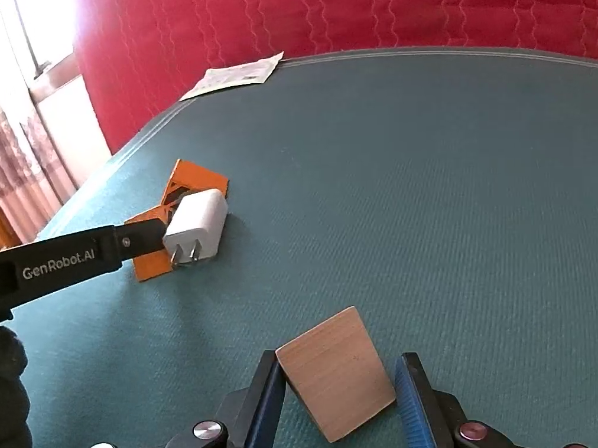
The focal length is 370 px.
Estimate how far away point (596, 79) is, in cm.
29.8
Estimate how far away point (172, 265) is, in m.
0.200
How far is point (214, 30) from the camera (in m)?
0.502
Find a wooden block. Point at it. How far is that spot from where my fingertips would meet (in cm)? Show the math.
Where the fingertips would meet: at (341, 367), depth ≈ 12.9 cm
Wooden block: at (335, 370), depth ≈ 11.6 cm
Ahead = object depth − fingertip depth = 11.6 − 12.9 = -1.3 cm
Right of the fingertips ≈ -0.2 cm
Down from the fingertips ≈ -0.3 cm
Straight-line distance = √(ahead² + right² + down²) = √((-1.3)² + (-0.2)² + (-0.3)²) = 1.3 cm
